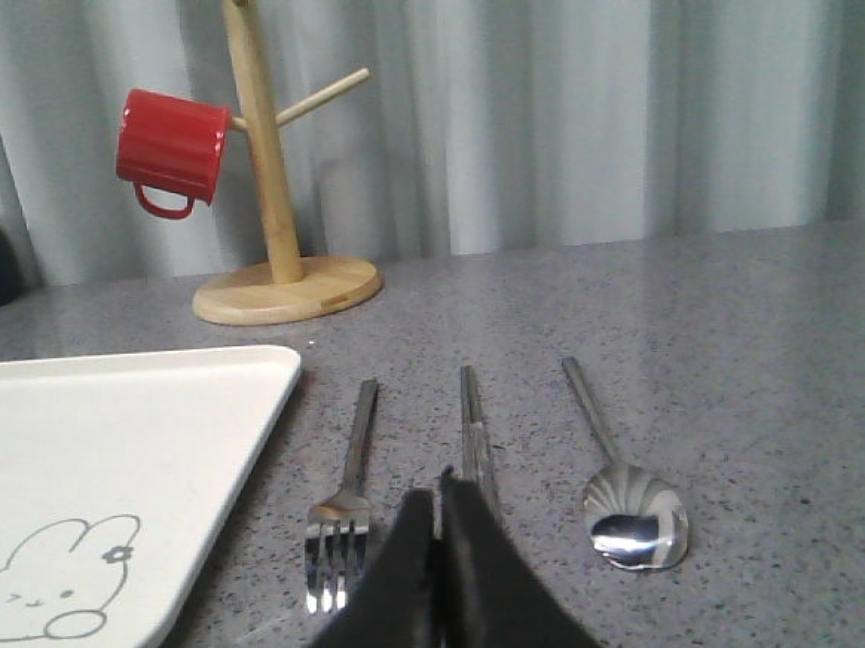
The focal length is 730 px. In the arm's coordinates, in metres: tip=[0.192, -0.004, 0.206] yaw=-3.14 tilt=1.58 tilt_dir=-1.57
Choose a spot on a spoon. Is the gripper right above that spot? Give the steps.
Spoon: at (636, 520)
Where the gripper would land: below the picture
Error right in the picture ≈ 0.062 m
Error up in the picture ≈ 0.131 m
Picture right, in the arm's axes = (cos(yaw), sin(yaw)) = (cos(-3.14), sin(-3.14)) = (-1.000, -0.002)
Picture up, in the arm's axes = (-sin(yaw), cos(yaw)) = (0.002, -1.000)
Move = error right × picture right + error up × picture up = 0.062 × (-1.000, -0.002) + 0.131 × (0.002, -1.000) = (-0.062, -0.131) m
New position = tip + move = (0.192, -0.004) + (-0.062, -0.131) = (0.130, -0.135) m
Distance to move = √((-0.062)² + (-0.131)²) = 0.145 m
Lined up (within 0.02 m)? 0.145 ≥ 0.02, so no
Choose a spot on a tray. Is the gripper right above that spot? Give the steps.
Tray: at (104, 467)
Where the gripper would land: below the picture
Error right in the picture ≈ -0.171 m
Error up in the picture ≈ 0.211 m
Picture right, in the arm's axes = (cos(yaw), sin(yaw)) = (cos(-3.14), sin(-3.14)) = (-1.000, -0.002)
Picture up, in the arm's axes = (-sin(yaw), cos(yaw)) = (0.002, -1.000)
Move = error right × picture right + error up × picture up = -0.171 × (-1.000, -0.002) + 0.211 × (0.002, -1.000) = (0.171, -0.211) m
New position = tip + move = (0.192, -0.004) + (0.171, -0.211) = (0.363, -0.215) m
Distance to move = √(0.171² + (-0.211)²) = 0.272 m
Lined up (within 0.02 m)? 0.272 ≥ 0.02, so no
